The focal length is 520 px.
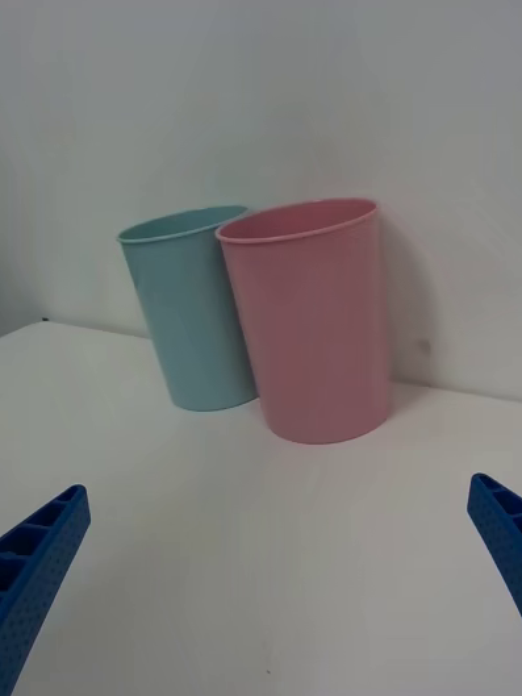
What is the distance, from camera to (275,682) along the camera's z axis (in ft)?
1.047

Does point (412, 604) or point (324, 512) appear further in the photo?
point (324, 512)

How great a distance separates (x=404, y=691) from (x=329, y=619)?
67 mm

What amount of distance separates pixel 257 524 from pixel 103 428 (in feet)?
0.933

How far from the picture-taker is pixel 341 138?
0.539 metres

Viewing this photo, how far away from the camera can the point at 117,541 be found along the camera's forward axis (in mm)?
460

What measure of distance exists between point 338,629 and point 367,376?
0.804 feet

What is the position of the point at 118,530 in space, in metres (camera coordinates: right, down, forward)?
(-0.129, 0.166, 0.472)

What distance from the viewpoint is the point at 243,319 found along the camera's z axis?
52.8 centimetres

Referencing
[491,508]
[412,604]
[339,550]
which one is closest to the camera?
[491,508]

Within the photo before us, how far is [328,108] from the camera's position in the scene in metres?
0.534

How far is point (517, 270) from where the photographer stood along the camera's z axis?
19.08 inches

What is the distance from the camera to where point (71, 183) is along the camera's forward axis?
0.862 metres

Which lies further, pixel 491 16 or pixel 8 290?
pixel 8 290

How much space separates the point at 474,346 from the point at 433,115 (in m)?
0.238

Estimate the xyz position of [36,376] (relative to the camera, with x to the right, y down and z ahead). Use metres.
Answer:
(-0.359, 0.046, 0.834)

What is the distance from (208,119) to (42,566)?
0.614 meters

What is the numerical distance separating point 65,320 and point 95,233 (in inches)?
10.27

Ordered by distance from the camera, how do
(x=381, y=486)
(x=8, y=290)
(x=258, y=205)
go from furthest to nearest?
(x=8, y=290)
(x=258, y=205)
(x=381, y=486)

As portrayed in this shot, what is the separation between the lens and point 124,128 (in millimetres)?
731

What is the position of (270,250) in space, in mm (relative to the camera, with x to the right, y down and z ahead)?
(8, -85, 451)

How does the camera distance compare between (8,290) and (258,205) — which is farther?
(8,290)

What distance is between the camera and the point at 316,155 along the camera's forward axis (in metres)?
0.566
